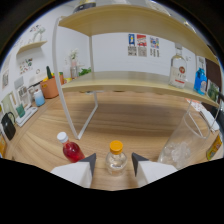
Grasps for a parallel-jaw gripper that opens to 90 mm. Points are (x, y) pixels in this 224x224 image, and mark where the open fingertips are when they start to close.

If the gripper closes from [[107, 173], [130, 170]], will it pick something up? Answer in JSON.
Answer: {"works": false, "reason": "misses"}

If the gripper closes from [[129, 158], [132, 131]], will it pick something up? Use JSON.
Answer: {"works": false, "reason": "slips"}

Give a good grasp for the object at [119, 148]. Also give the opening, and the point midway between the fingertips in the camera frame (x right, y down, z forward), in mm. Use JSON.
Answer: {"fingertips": [[97, 150], [133, 161]], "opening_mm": 60, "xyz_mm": [4, 69, 126]}

